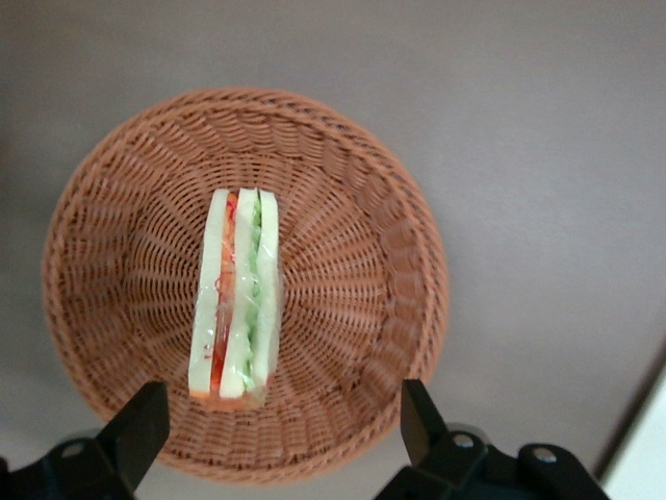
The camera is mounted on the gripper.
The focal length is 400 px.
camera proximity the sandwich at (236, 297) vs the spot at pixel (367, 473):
the sandwich at (236, 297)
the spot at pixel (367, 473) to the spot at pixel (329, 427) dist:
3.3 inches
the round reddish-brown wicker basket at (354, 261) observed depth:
12.7 inches
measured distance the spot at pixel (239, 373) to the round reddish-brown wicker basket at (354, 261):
5.3 inches
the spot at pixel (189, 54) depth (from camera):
12.5 inches
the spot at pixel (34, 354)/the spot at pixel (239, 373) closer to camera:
the spot at pixel (239, 373)
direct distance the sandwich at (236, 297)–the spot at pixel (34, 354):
9.5 inches
